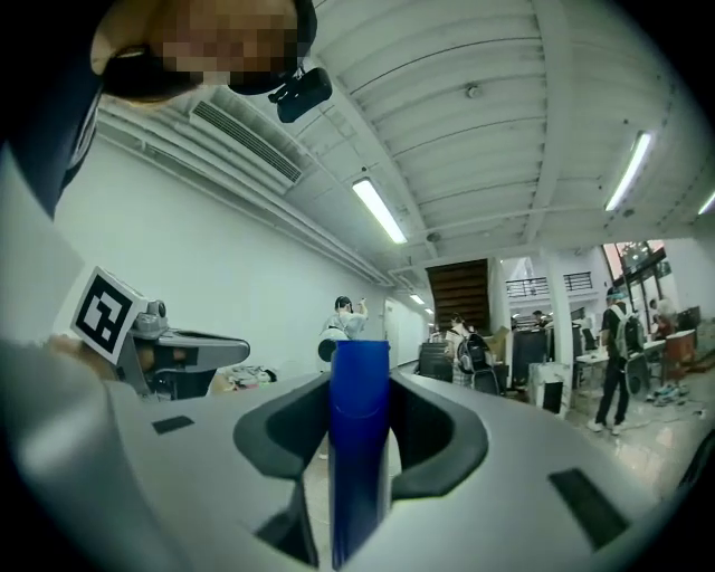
<question>How far back from the lens is pixel 311,306 in m? Number only.</question>
<answer>2.69</answer>
<question>Taking depth into account, what's the distance between pixel 331,203 and pixel 379,198 in m? Number only.</question>
<answer>0.90</answer>
<question>whats closer to the camera pixel 417,295 or pixel 379,198</question>
<answer>pixel 379,198</answer>
